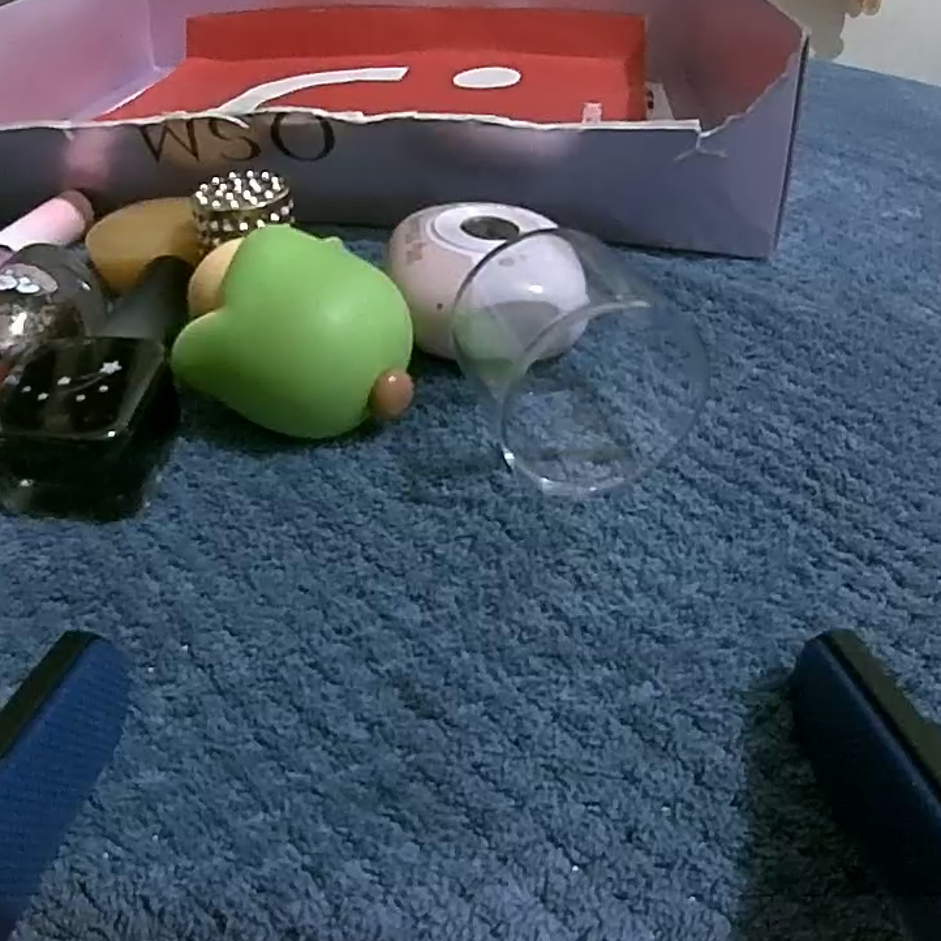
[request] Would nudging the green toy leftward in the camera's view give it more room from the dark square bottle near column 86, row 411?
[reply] no
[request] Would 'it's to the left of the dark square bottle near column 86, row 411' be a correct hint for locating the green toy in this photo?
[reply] no
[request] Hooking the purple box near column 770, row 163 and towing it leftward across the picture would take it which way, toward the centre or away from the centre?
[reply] toward the centre
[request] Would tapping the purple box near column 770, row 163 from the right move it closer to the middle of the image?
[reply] yes
